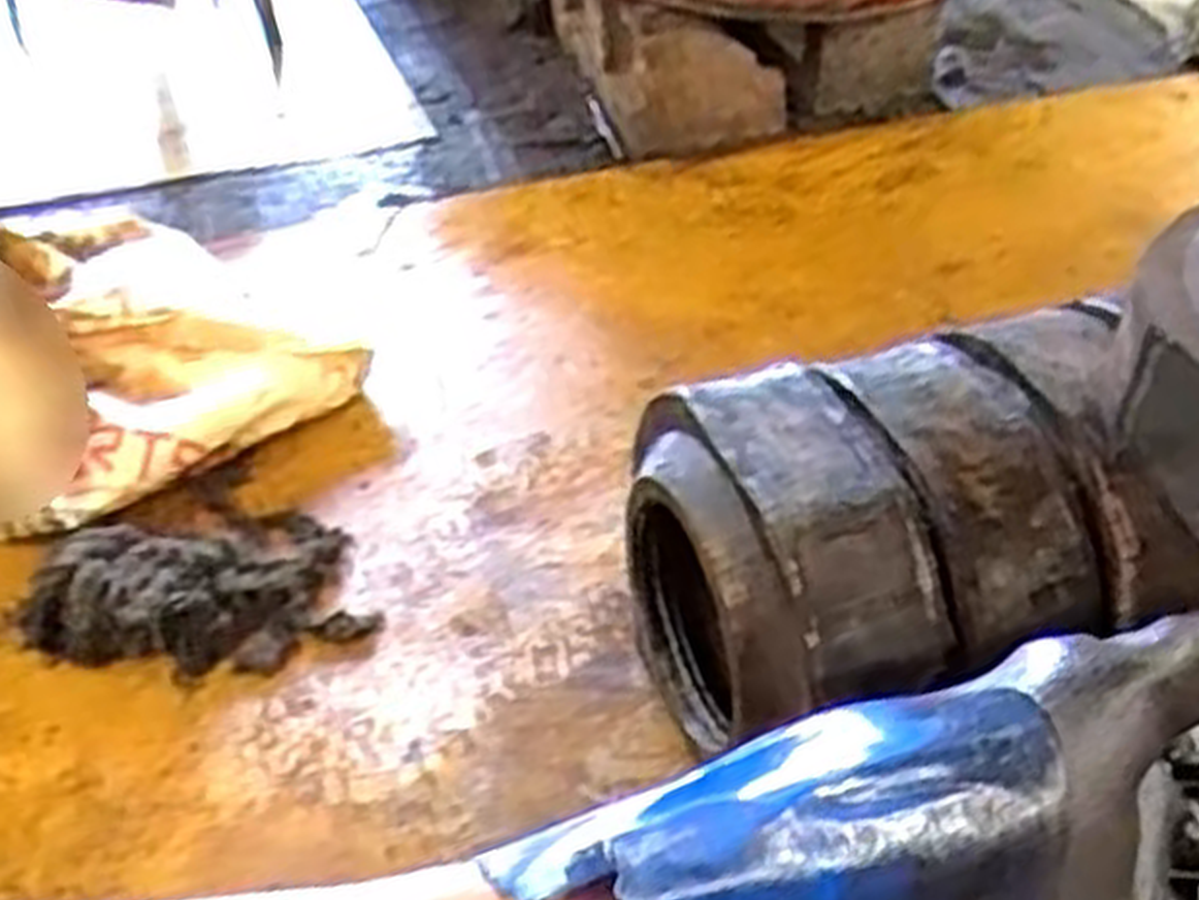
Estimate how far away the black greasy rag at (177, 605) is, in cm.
113.3
